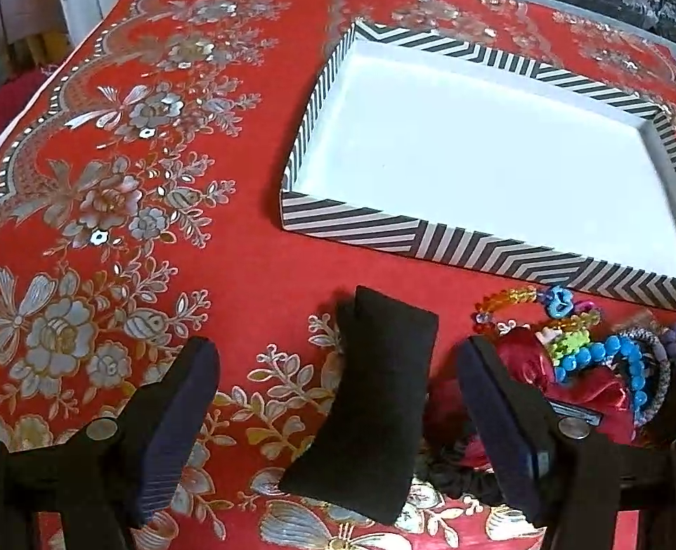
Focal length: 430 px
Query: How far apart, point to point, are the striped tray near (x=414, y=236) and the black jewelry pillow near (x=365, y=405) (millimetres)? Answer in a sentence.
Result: The segment joining the striped tray near (x=414, y=236) and the black jewelry pillow near (x=365, y=405) has a length of 100 mm.
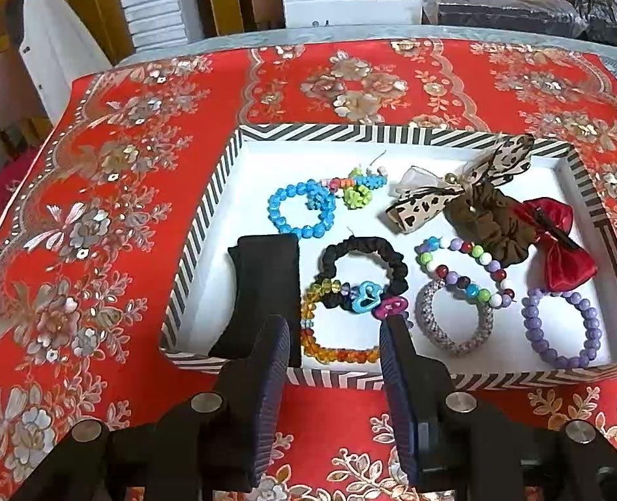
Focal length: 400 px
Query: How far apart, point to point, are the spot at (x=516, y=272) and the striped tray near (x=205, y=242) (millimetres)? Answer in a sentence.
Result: The segment joining the spot at (x=516, y=272) and the striped tray near (x=205, y=242) has a length of 245 mm.
